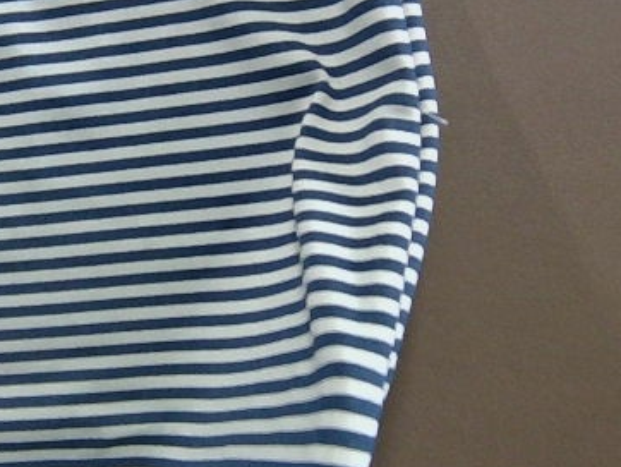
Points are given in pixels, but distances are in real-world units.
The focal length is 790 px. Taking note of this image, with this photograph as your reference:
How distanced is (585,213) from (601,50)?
4.1 cm

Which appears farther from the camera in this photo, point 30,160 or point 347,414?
point 30,160

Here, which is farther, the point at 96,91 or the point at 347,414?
the point at 96,91

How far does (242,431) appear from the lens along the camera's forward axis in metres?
0.20

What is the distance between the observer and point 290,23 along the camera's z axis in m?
0.21

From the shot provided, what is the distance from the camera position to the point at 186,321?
0.695 ft

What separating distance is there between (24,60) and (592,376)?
0.567 ft

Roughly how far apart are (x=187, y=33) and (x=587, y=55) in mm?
104

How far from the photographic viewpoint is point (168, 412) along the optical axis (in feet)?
0.69

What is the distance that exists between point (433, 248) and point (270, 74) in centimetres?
6.3

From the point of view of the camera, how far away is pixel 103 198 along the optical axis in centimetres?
21.5

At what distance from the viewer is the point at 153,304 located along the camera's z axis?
21.4cm

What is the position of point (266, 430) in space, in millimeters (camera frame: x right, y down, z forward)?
(-11, 49, 200)

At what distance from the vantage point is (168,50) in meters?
0.21

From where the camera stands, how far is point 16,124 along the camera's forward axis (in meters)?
0.22

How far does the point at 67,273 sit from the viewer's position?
217 millimetres

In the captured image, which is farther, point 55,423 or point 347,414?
point 55,423

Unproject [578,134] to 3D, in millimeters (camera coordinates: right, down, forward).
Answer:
(68, -25, 207)

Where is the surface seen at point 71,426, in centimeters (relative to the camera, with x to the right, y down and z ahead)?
(-6.5, 5.2, 21.4)

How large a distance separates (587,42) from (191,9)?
0.10 metres

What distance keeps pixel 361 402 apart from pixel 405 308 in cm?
2.6
